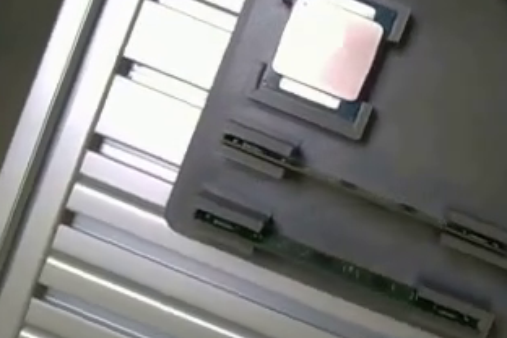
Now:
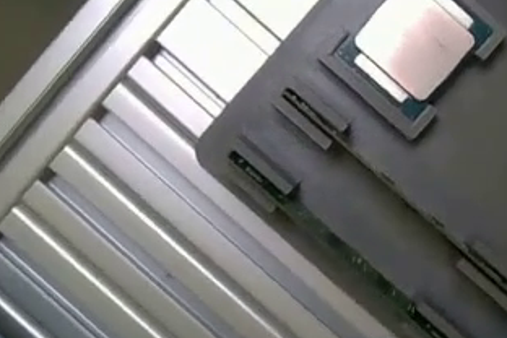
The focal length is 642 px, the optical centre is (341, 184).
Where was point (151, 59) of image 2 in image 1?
[97, 150]
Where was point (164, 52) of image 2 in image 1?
[107, 140]
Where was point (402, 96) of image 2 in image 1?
[335, 103]
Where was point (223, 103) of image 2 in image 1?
[176, 167]
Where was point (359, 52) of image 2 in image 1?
[281, 77]
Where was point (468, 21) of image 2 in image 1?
[371, 12]
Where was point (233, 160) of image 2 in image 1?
[199, 218]
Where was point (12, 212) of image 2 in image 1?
[21, 335]
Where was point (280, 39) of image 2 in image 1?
[207, 90]
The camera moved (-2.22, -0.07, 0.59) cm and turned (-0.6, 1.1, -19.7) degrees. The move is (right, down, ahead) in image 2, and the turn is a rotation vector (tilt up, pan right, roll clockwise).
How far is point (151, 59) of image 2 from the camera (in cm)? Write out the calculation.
Same point in image 1: (97, 150)
Lens distortion: small
Corrected for the turn = (97, 150) rotated by (0.6, -1.1, 19.7) degrees = (110, 60)
Shift in x = 110 - 151 = -41 px
Pixels from centre = 110 - 341 = -231 px
Depth = (focal length * move right - pixels from centre * move ahead) / shift = (642 * (-2.22) - (-231) * 0.59) / (-41) = (-1425.24 - (-136.29)) / (-41) = -1288.95 / (-41) = 31.4 cm
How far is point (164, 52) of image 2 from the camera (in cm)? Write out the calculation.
Same point in image 1: (107, 140)
Lens distortion: small
Corrected for the turn = (107, 140) rotated by (0.6, -1.1, 19.7) degrees = (123, 54)
Shift in x = 123 - 164 = -41 px
Pixels from centre = 123 - 341 = -218 px
Depth = (focal length * move right - pixels from centre * move ahead) / shift = (642 * (-2.22) - (-218) * 0.59) / (-41) = (-1425.24 - (-128.62)) / (-41) = -1296.62 / (-41) = 31.6 cm
